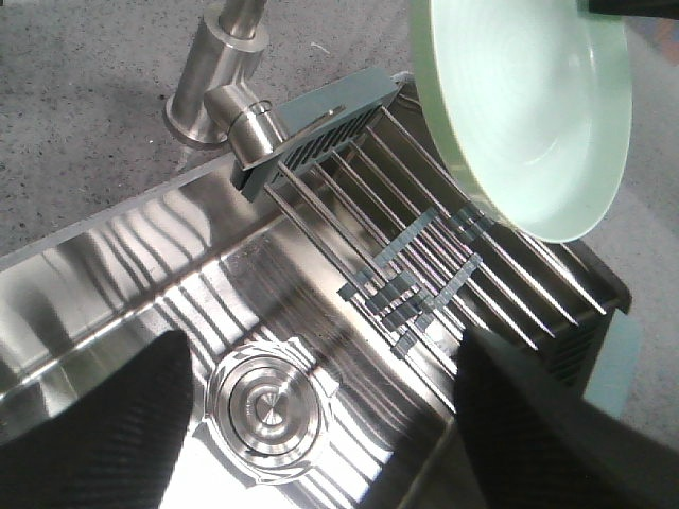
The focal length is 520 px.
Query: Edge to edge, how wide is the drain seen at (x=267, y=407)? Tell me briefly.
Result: It's about 122 millimeters across.
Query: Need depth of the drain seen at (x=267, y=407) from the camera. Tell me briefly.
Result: Somewhere near 537 millimeters.
